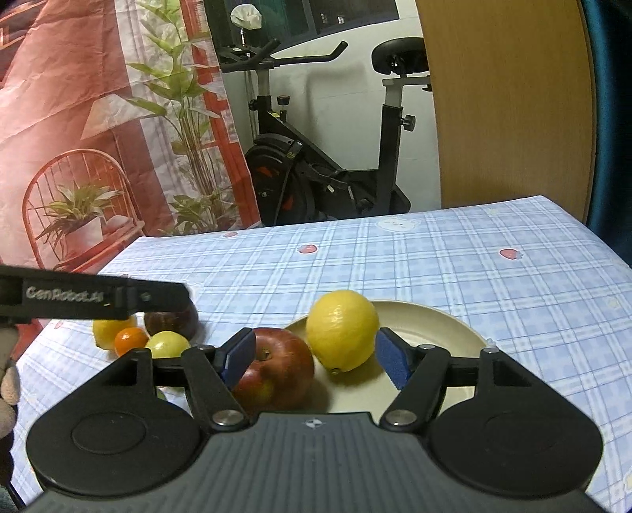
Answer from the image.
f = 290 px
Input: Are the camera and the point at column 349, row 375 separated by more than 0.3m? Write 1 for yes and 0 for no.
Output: 0
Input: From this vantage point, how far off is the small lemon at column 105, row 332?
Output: 0.261m
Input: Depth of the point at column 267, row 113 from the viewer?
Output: 1.104m
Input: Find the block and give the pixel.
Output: not visible
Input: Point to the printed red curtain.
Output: column 79, row 138
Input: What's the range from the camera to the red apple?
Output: 0.166m
